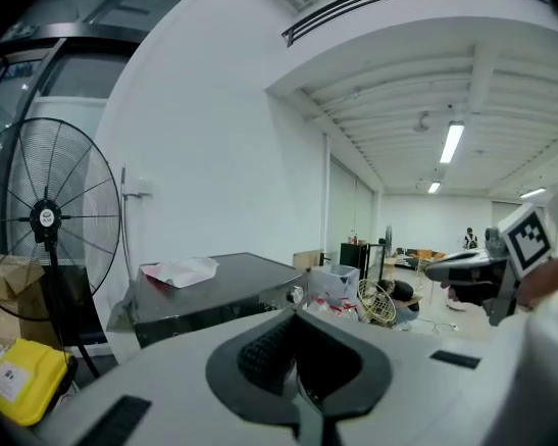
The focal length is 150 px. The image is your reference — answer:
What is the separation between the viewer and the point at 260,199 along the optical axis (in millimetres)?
1383

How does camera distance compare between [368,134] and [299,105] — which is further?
[368,134]

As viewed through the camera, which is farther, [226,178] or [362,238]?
[362,238]

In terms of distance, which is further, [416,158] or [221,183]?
[416,158]

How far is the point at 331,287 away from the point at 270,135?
1712 mm

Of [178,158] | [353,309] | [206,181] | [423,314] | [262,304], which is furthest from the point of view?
[423,314]

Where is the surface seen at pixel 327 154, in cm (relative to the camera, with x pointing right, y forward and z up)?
(71.9, 215.4, 103.9)

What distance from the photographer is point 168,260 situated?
87.8 cm

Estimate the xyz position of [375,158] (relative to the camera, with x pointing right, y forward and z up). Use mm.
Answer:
(2223, 3073, 1543)

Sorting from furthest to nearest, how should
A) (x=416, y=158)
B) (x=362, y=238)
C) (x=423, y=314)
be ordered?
(x=362, y=238)
(x=416, y=158)
(x=423, y=314)

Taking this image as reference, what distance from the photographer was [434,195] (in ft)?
12.73

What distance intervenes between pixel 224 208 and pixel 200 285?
2.583ft

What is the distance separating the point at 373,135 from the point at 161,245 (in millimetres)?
3213

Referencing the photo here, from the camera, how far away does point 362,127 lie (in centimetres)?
208.1

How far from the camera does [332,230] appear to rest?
262.0 centimetres

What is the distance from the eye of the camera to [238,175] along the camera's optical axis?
3.992 feet

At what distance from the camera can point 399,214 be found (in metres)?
4.76

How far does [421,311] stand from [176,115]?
389.7 cm

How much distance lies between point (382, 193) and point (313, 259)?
4.93m

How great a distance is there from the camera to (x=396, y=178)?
154.81 inches

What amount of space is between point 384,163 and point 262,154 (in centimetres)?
341.6

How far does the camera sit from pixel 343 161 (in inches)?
113.79

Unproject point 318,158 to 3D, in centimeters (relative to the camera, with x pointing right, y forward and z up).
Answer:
(54.3, 203.4, 90.7)
